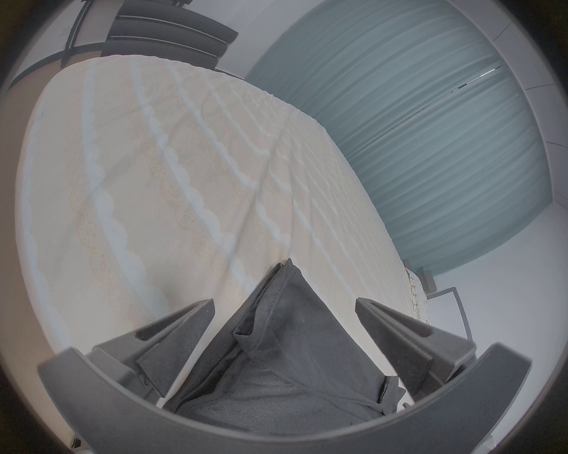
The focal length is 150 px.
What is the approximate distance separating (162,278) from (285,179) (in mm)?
226

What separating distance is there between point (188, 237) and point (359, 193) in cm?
87.2

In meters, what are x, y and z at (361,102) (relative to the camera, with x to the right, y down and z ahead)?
(0.729, -1.161, 1.092)

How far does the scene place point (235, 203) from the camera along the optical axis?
16.5cm

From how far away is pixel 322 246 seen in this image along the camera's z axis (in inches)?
10.51

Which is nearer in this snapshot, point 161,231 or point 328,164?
point 161,231

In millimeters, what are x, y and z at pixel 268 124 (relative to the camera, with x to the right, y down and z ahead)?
(-33, -242, 322)

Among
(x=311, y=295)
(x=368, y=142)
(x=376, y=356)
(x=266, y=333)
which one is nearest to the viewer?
(x=266, y=333)

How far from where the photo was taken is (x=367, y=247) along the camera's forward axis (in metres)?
0.478

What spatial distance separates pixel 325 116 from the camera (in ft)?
4.282

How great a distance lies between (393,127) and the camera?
105.7 cm

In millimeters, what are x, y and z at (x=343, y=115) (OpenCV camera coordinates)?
(580, -1075, 1225)

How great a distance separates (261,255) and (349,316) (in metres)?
0.203

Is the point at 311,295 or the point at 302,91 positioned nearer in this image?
the point at 311,295

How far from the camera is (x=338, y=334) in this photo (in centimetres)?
17.0

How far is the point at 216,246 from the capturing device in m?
0.132

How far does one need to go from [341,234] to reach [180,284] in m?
0.331

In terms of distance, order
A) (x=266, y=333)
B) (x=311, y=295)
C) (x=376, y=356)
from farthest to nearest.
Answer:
(x=376, y=356) > (x=311, y=295) > (x=266, y=333)

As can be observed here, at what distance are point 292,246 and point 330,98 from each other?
1686 millimetres

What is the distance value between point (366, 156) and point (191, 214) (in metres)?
1.610

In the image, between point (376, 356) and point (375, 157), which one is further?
point (375, 157)

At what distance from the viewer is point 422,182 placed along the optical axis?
43.78 inches

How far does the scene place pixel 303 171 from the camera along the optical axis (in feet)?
1.122
